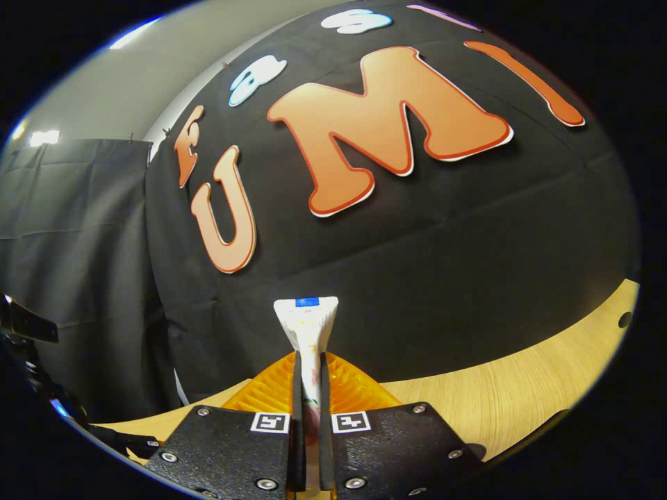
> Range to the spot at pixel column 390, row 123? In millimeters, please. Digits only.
267
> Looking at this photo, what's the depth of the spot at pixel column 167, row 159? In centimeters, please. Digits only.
69.3
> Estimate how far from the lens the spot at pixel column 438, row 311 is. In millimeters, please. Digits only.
290
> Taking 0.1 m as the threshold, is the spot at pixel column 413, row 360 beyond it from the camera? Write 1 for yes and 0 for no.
1
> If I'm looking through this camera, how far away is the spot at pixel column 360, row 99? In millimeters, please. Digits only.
277
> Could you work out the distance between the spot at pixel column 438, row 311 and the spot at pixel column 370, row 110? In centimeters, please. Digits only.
35.4
